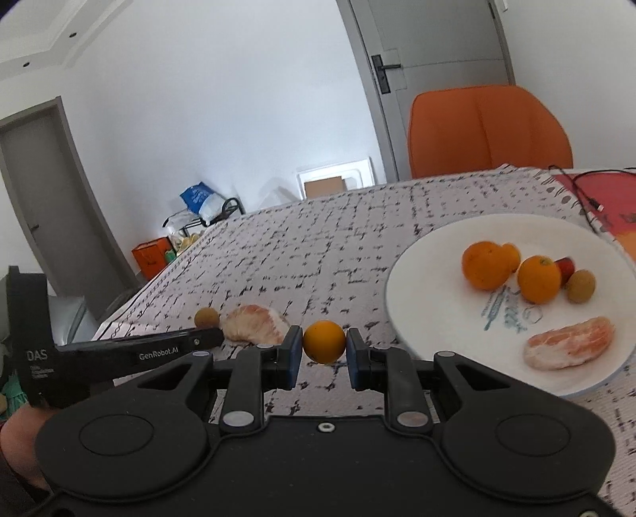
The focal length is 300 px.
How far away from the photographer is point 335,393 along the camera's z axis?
0.627 feet

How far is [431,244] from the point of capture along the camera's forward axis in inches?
10.10

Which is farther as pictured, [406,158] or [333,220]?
[406,158]

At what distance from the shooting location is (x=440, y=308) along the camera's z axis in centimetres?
21.9

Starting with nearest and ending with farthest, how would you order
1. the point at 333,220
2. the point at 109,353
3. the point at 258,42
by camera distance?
the point at 109,353, the point at 333,220, the point at 258,42

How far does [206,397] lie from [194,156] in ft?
7.04

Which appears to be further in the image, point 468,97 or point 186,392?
point 468,97

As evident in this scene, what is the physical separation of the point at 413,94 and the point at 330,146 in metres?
0.58

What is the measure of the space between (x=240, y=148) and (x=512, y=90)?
161.6 centimetres

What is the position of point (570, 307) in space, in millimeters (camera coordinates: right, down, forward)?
(190, 35, 171)

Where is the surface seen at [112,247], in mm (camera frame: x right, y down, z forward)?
(-1968, -136, 2205)

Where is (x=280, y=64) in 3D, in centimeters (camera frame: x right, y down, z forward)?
(-27.2, -115.5, 143.7)

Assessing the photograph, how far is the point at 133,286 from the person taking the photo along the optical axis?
2.40m

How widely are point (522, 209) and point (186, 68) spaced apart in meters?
2.08

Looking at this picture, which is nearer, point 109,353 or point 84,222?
point 109,353

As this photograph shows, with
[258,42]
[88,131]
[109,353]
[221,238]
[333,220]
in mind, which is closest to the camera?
[109,353]

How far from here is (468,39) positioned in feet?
3.72

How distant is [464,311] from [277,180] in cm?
178.9

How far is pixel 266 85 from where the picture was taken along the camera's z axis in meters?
1.52

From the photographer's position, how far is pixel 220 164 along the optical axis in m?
1.86

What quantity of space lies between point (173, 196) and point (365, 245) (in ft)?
7.15

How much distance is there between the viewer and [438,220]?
35.2cm

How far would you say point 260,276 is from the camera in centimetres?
35.0
